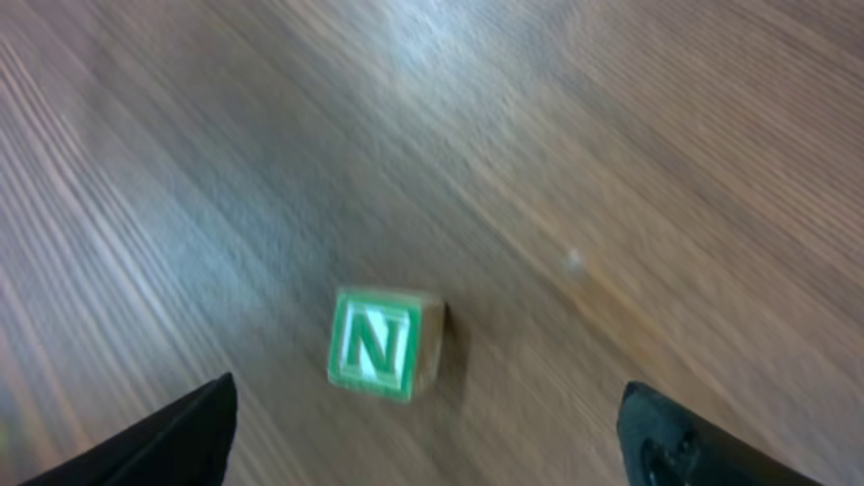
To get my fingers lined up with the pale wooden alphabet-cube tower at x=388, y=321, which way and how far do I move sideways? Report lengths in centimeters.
1.2 centimeters left
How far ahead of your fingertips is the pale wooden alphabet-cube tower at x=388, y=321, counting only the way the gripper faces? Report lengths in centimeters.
3.9 centimeters
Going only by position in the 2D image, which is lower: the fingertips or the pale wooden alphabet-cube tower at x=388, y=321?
the fingertips
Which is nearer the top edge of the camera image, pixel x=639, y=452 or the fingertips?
the fingertips
